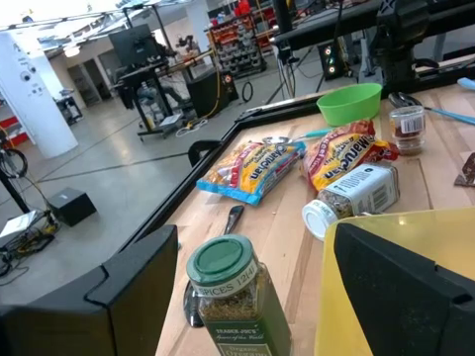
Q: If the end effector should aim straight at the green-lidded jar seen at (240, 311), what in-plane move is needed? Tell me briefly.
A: Slide 0.1 inches to the left and 3.6 inches down.
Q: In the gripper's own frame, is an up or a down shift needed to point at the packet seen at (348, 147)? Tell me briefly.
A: Move down.
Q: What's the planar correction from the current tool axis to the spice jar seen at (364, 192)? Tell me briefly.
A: You'd move 5.1 inches to the right and 2.6 inches down.
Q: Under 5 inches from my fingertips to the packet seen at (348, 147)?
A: Nope.
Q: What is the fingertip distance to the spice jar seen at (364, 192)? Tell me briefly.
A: The gap is 9.9 inches.
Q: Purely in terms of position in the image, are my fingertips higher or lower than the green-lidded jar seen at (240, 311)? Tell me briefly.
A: In the image, the fingertips appear higher than the green-lidded jar seen at (240, 311).
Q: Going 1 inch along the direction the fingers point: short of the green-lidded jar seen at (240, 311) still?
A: Yep.
